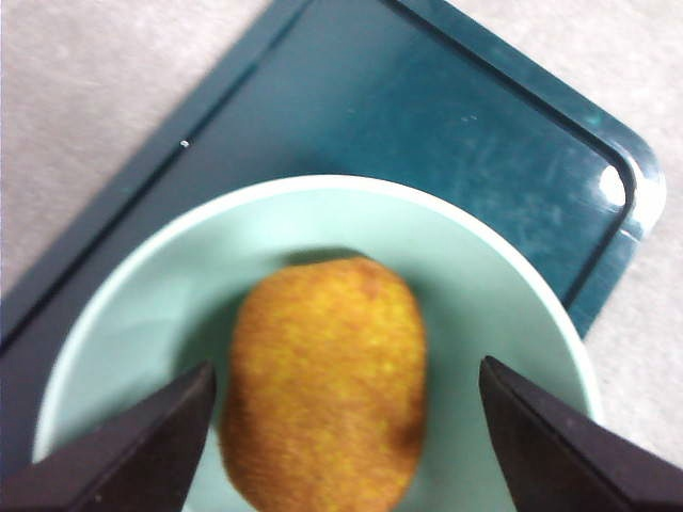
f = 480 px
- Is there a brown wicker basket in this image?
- nope
- Depth to the orange-brown fruit at (326, 385), please.
- 0.115 metres
- Locate the teal bowl with one point.
- (502, 309)
- The dark teal plate at (427, 118) closer than pixel (550, 492)?
- nope
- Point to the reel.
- I can't see the reel here.
